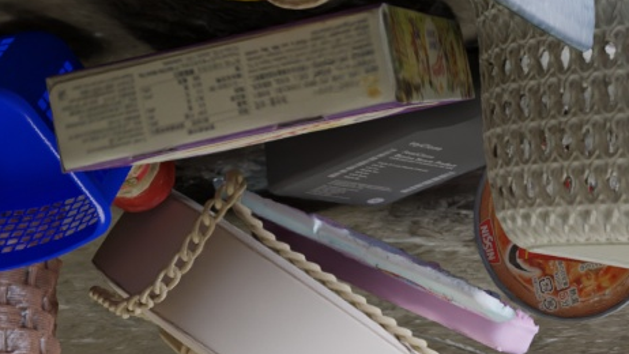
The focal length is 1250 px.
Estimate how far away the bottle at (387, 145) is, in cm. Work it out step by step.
Opposite edges: (267, 185), (482, 139)
True size ≈ 11.6 cm
Size in the image = √((482 − 267)² + (185 − 139)²) = 220 px
Distance from the camera = focal length × true size ÷ size in the image = 1250 × 11.6 ÷ 220 = 65.9 cm
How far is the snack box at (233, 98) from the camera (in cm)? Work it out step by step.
Opposite edges: (55, 131), (462, 44)
True size ≈ 18.1 cm
Size in the image = √((462 − 55)² + (131 − 44)²) = 416 px
Distance from the camera = focal length × true size ÷ size in the image = 1250 × 18.1 ÷ 416 = 54.4 cm
